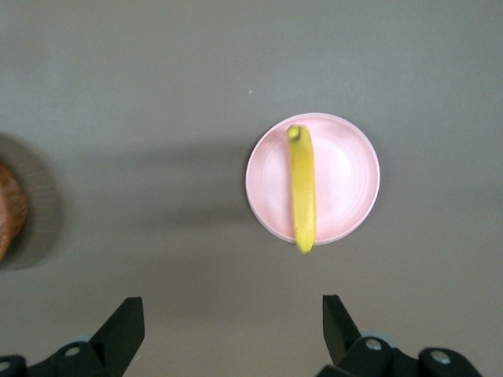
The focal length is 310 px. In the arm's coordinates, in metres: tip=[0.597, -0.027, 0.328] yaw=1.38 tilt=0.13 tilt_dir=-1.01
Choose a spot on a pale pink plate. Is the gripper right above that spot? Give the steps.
Pale pink plate: pixel (346, 164)
Spot straight below the gripper: (264, 187)
Offset right in the picture: about 0.124 m
Offset up in the picture: about 0.035 m
Picture right, in the arm's axes = (cos(yaw), sin(yaw)) = (cos(1.38), sin(1.38)) = (0.190, 0.982)
Picture up, in the arm's axes = (-sin(yaw), cos(yaw)) = (-0.982, 0.190)
Move = offset right * picture right + offset up * picture up = 0.124 * (0.190, 0.982) + 0.035 * (-0.982, 0.190) = (-0.011, 0.128) m
Target = tip + move = (0.597, -0.027) + (-0.011, 0.128) = (0.586, 0.101) m
Length of the move = sqrt((-0.011)^2 + 0.128^2) = 0.128 m
Lined up (within 0.02 m)? 0.128 >= 0.02, so no
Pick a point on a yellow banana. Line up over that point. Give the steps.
Yellow banana: pixel (299, 137)
Spot straight below the gripper: (264, 187)
Offset right in the picture: about 0.048 m
Offset up in the picture: about 0.078 m
Picture right, in the arm's axes = (cos(yaw), sin(yaw)) = (cos(1.38), sin(1.38)) = (0.190, 0.982)
Picture up, in the arm's axes = (-sin(yaw), cos(yaw)) = (-0.982, 0.190)
Move = offset right * picture right + offset up * picture up = 0.048 * (0.190, 0.982) + 0.078 * (-0.982, 0.190) = (-0.067, 0.062) m
Target = tip + move = (0.597, -0.027) + (-0.067, 0.062) = (0.530, 0.035) m
Length of the move = sqrt((-0.067)^2 + 0.062^2) = 0.091 m
Already lined up (within 0.02 m)? 0.091 >= 0.02, so no
